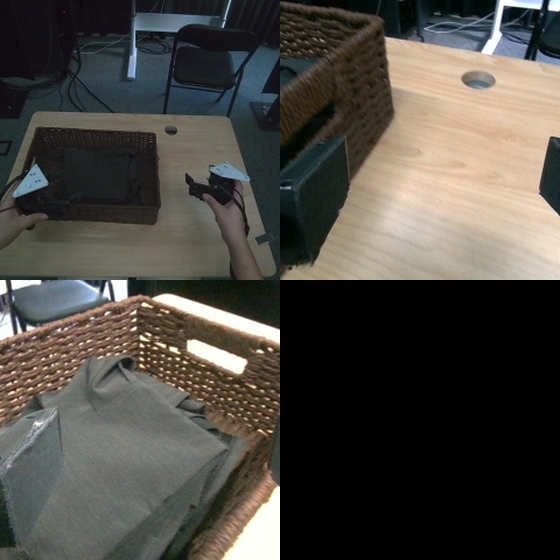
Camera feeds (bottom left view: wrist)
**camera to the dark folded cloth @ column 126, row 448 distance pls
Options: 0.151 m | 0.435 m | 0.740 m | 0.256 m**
0.256 m

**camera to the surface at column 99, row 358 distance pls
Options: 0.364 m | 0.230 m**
0.364 m

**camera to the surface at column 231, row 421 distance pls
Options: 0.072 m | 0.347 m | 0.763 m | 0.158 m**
0.347 m

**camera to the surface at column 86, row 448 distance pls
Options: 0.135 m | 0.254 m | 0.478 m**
0.254 m

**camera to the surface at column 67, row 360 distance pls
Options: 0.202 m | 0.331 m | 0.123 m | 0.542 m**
0.331 m

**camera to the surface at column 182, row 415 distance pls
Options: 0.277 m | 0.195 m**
0.277 m

